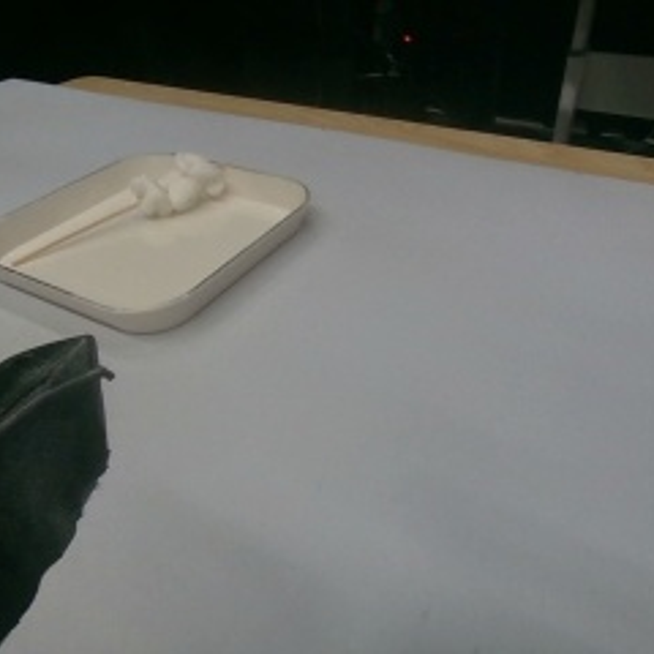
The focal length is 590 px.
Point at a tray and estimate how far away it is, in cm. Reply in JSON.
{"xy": [143, 268], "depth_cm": 32.1}
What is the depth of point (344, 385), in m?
0.24
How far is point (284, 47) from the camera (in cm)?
159.1
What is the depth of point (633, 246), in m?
0.32
